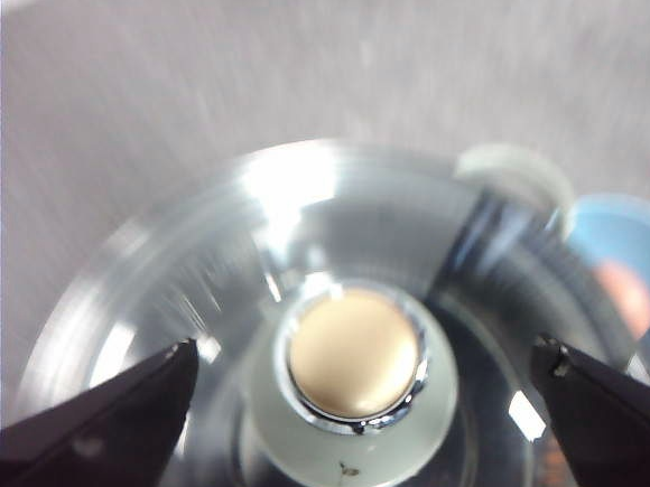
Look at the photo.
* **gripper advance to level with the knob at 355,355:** 1.4cm
